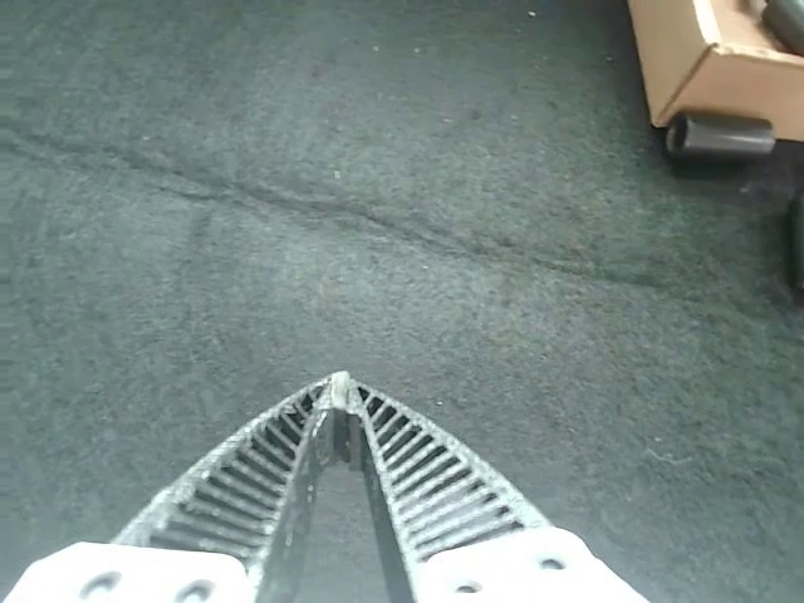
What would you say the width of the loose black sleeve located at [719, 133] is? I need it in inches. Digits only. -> 0.7
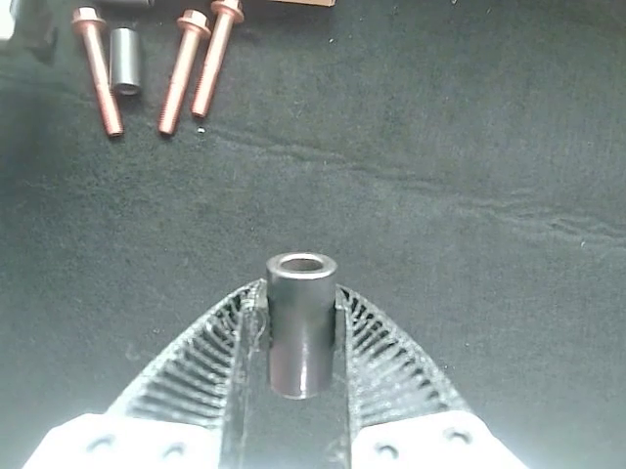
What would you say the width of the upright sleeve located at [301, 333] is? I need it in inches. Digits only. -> 0.7
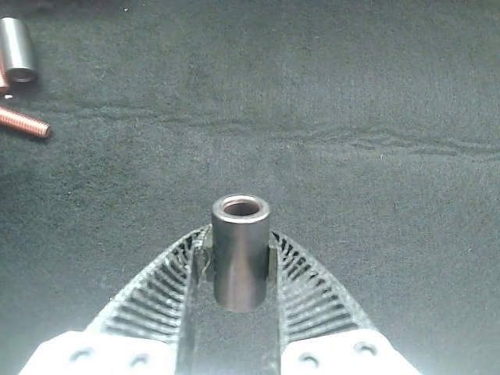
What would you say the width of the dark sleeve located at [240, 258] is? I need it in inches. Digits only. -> 0.8
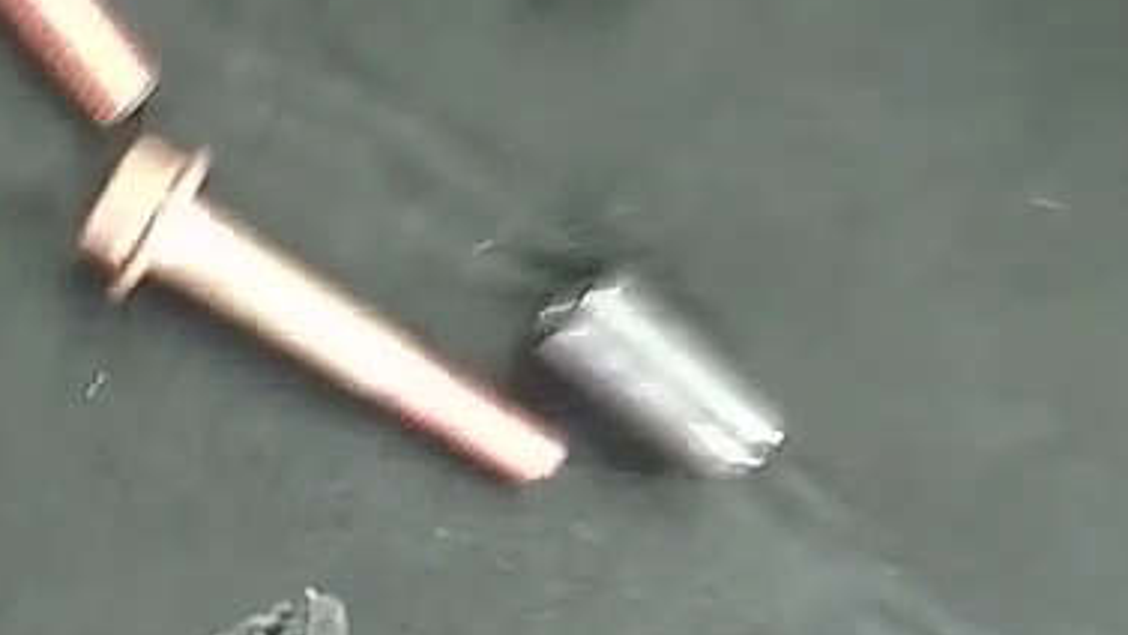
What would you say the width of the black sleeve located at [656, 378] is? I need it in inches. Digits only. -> 0.7
